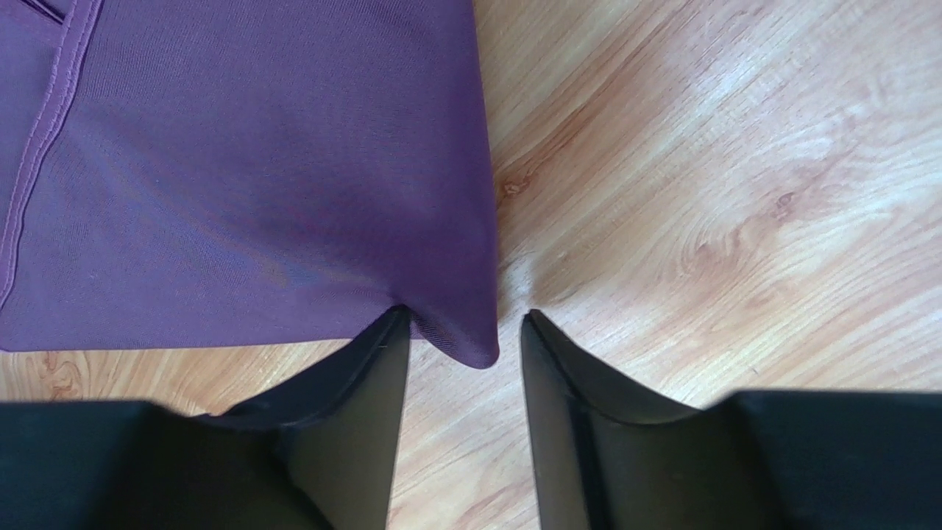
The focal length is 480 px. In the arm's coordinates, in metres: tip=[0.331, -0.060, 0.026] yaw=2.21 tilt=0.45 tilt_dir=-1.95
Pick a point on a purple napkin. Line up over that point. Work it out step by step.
Purple napkin: at (246, 188)
Going straight down, the gripper lands at: (464, 314)
Offset right in the picture ≈ -0.073 m
Offset up in the picture ≈ 0.036 m
Picture right, in the arm's axes = (cos(yaw), sin(yaw)) = (cos(2.21), sin(2.21)) = (-0.597, 0.803)
Picture up, in the arm's axes = (-sin(yaw), cos(yaw)) = (-0.803, -0.597)
Move = offset right · picture right + offset up · picture up = -0.073 · (-0.597, 0.803) + 0.036 · (-0.803, -0.597) = (0.015, -0.080) m
Target = tip + move = (0.331, -0.060) + (0.015, -0.080) = (0.346, -0.140) m
Distance to move = √(0.015² + (-0.080)²) = 0.081 m
Lined up already (within 0.02 m)? 0.081 ≥ 0.02, so no
